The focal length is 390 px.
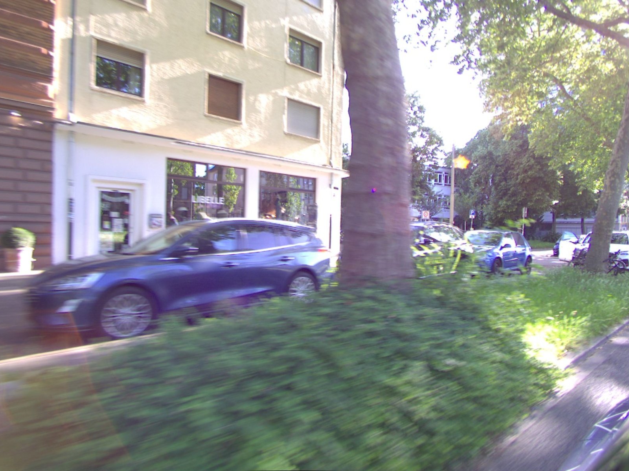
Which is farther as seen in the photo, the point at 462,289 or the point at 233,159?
the point at 233,159

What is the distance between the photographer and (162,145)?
12.8 m

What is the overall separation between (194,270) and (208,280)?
0.26m

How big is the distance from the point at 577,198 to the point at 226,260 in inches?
2304

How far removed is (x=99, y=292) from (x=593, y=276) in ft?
35.7

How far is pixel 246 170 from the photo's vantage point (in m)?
15.3

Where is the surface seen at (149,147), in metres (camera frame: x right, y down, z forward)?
(-5.46, -2.80, 12.55)

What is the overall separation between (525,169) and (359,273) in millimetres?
41624

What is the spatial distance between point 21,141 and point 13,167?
0.69 metres

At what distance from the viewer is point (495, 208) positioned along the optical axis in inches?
1637

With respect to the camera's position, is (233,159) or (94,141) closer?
(94,141)

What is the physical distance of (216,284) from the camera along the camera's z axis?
5161 mm

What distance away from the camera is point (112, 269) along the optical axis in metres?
4.33

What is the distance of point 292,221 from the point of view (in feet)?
21.4

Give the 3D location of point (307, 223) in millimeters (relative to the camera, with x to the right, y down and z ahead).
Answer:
(-128, -197, 6808)

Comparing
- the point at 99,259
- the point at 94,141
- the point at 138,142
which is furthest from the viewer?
the point at 138,142

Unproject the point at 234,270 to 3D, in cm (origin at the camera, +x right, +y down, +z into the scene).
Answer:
(-112, 46, 536)

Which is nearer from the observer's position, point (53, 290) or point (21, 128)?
point (53, 290)

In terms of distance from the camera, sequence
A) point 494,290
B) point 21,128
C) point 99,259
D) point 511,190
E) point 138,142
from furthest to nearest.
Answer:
point 511,190, point 138,142, point 21,128, point 494,290, point 99,259

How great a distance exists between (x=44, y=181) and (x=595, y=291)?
13.7 metres

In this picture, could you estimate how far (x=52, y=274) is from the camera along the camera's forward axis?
14.0 feet

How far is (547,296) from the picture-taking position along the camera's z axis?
758cm

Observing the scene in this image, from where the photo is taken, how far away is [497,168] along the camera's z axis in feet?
142
